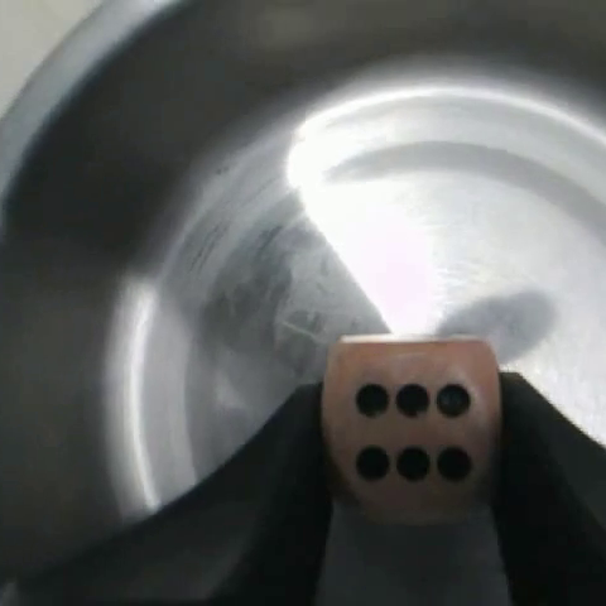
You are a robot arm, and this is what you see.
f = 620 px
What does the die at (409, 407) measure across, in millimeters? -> 30 mm
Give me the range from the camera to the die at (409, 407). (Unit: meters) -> 0.105 m
